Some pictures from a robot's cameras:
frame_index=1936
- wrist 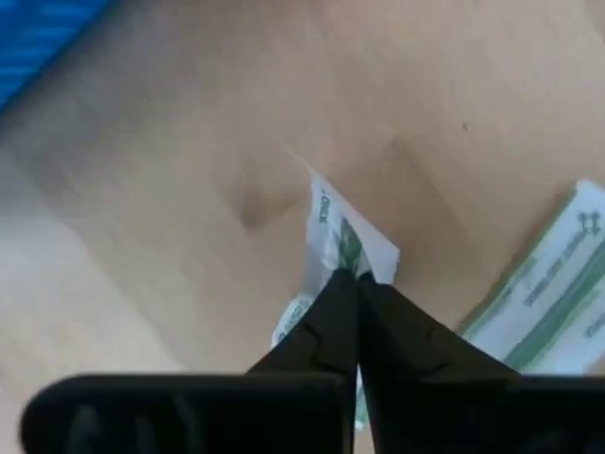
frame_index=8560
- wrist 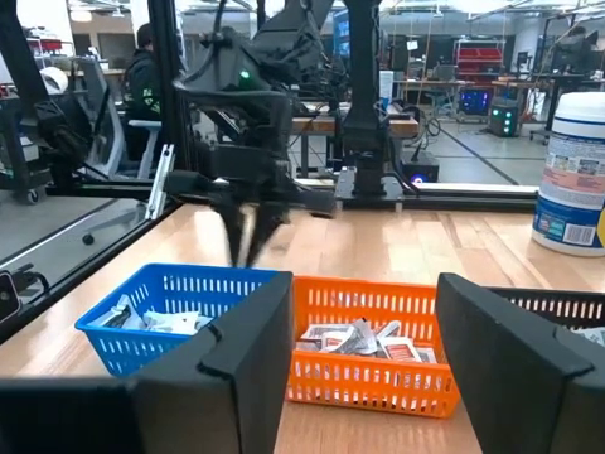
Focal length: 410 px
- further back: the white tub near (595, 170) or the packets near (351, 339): The white tub.
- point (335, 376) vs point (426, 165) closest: Point (335, 376).
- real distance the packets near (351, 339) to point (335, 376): 0.037 meters.
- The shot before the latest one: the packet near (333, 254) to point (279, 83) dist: 0.046 meters.
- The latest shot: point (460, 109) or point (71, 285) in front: Point (71, 285).
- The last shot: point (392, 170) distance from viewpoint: 0.770 meters.
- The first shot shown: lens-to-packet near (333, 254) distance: 0.111 meters.
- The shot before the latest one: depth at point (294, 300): 0.117 meters.
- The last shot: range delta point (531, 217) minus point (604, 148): 0.218 meters.
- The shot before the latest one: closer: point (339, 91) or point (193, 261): Point (339, 91).
